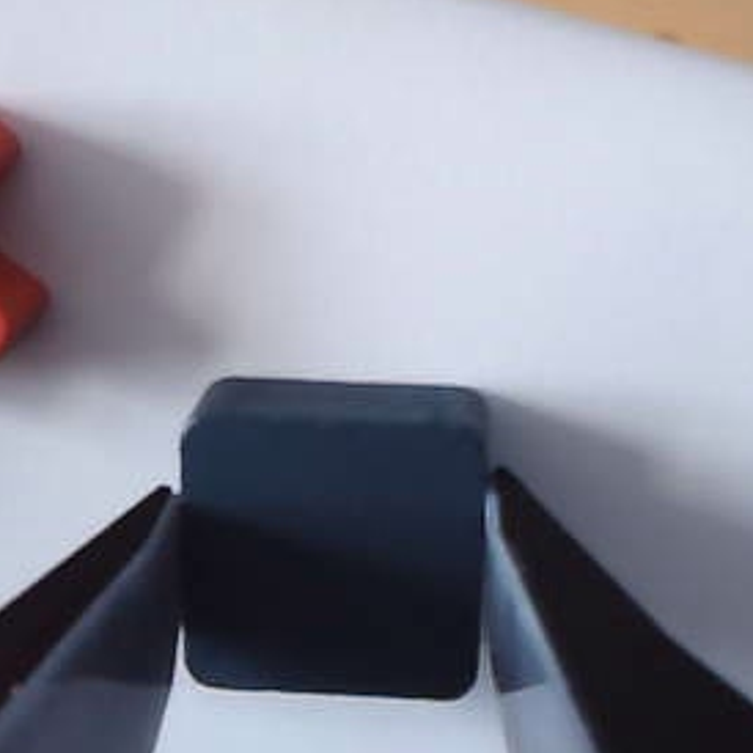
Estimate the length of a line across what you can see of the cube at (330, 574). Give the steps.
True span ≈ 3.0 cm
Endpoints: (325, 693), (339, 383)
Apparent span = √((339 − 325)² + (693 − 383)²) = 310 px
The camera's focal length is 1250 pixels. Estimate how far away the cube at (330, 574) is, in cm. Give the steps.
Distance from the camera = focal length × true span / apparent span = 1250 × 3.0 / 310 = 12.1 cm
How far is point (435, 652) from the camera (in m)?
0.122
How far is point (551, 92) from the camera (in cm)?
12.8
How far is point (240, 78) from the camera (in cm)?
12.8
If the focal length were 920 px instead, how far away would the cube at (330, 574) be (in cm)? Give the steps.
Distance from the camera = focal length × true span / apparent span = 920 × 3.0 / 310 = 8.9 cm
